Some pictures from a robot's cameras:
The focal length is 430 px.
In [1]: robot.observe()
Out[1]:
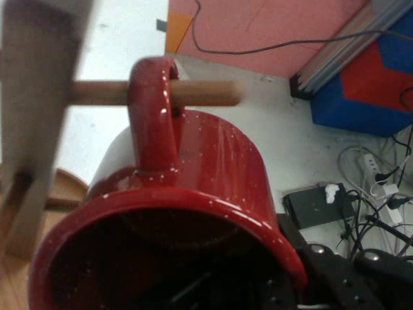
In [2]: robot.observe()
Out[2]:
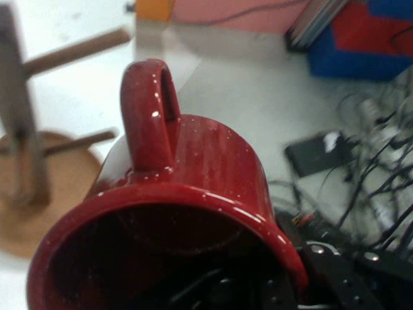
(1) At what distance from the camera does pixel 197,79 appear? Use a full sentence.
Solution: Measured from the camera, pixel 197,79 is 49.1 inches away.
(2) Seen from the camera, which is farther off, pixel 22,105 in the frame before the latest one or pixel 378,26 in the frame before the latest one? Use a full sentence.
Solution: Of the pair pixel 22,105 in the frame before the latest one and pixel 378,26 in the frame before the latest one, the one farther out is pixel 378,26 in the frame before the latest one.
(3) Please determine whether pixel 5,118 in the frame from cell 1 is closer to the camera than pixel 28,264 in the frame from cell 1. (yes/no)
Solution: Yes
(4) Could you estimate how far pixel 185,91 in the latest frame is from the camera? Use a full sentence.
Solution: From where the picture was taken, pixel 185,91 in the latest frame is about 48.1 inches away.
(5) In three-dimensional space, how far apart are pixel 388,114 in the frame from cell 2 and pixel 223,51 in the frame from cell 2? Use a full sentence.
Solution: distance from pixel 388,114 in the frame from cell 2 to pixel 223,51 in the frame from cell 2 is roughly 22.8 inches
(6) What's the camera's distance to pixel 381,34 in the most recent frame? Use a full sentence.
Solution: From the lens, pixel 381,34 in the most recent frame is about 47.0 inches away.
